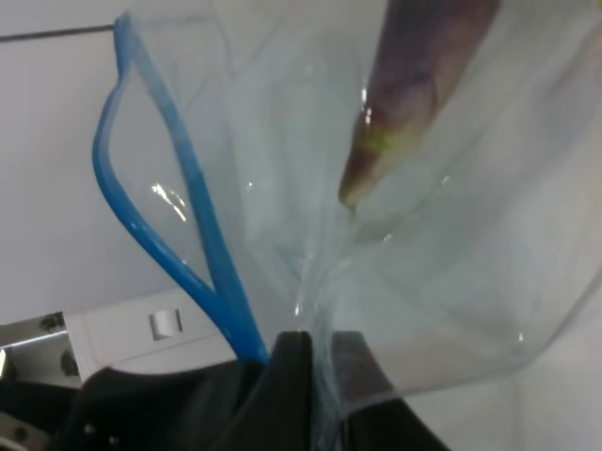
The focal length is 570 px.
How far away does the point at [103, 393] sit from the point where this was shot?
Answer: Approximately 0.093 metres.
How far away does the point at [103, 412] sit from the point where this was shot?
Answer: Approximately 0.093 metres.
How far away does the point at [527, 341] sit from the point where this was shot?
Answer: Approximately 0.281 metres.
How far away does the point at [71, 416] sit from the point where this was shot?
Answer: Approximately 0.086 metres.
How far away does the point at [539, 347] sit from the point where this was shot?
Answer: Approximately 0.279 metres.
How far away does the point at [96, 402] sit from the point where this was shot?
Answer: Approximately 0.090 metres.
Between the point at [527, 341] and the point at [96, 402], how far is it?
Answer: Approximately 0.239 metres.
